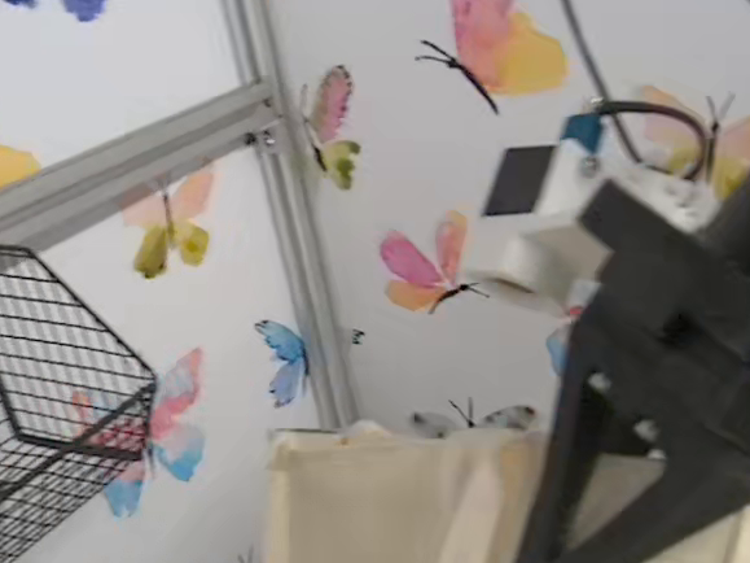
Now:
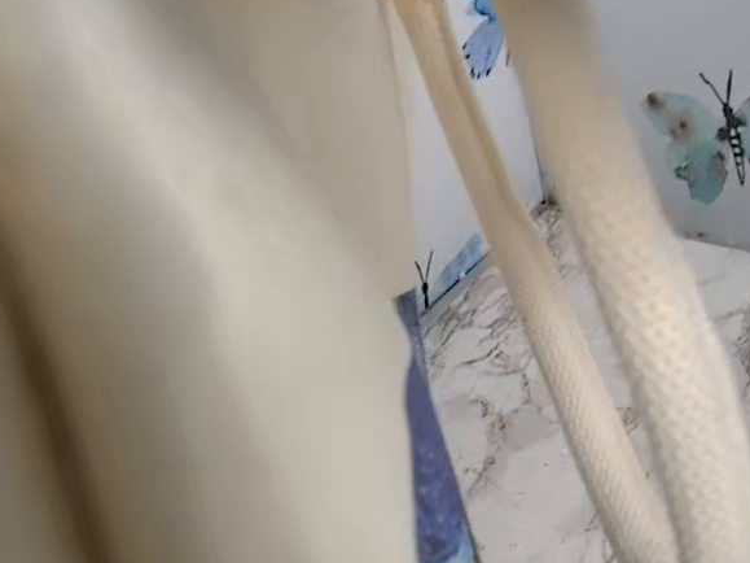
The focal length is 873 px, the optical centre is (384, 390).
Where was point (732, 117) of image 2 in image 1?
hidden
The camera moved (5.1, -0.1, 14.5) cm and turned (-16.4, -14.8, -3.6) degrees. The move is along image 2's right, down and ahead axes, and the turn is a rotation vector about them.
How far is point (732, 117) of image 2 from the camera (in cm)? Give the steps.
Match in image 1: hidden, so can't triangulate
Depth by eye: about 64.1 cm
